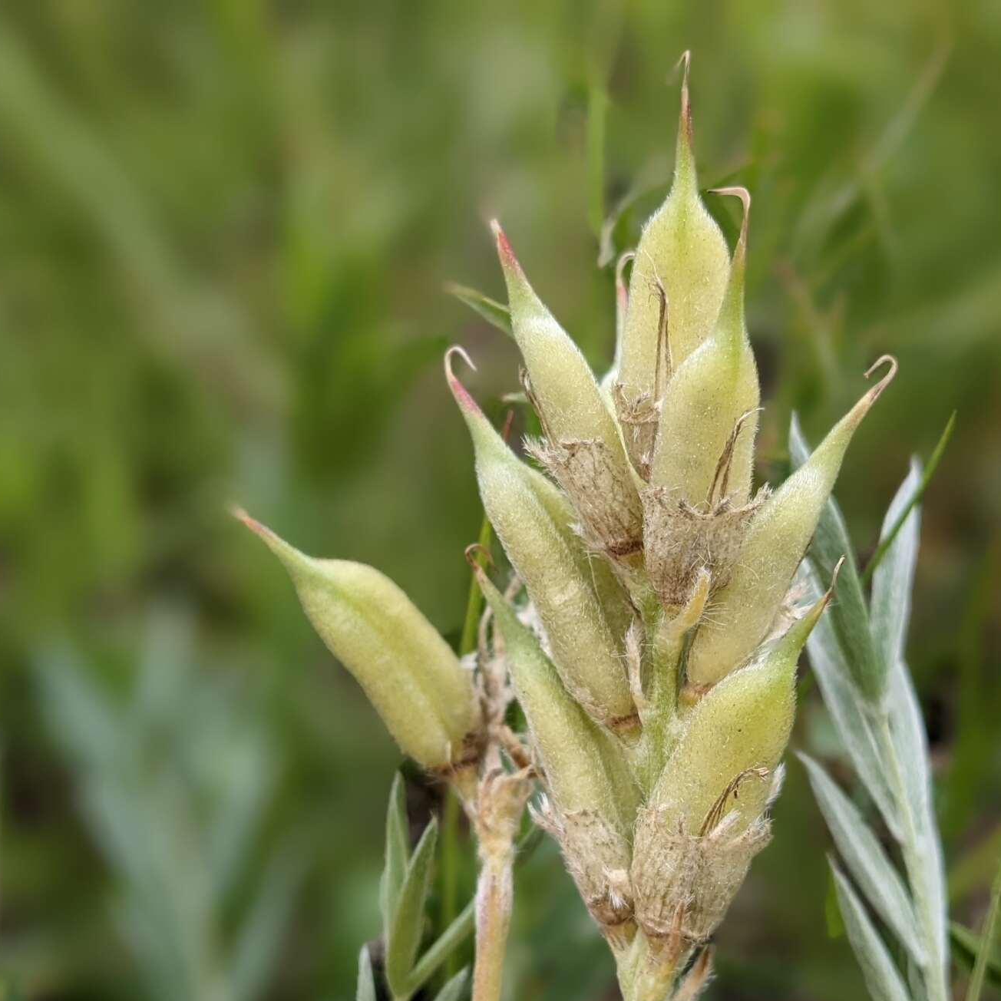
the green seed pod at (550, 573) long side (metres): 0.021
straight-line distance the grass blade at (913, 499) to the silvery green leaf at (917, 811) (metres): 0.018
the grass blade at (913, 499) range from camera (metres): 0.124
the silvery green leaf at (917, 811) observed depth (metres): 0.127
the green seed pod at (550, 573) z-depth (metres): 0.113
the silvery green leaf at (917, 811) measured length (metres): 0.018
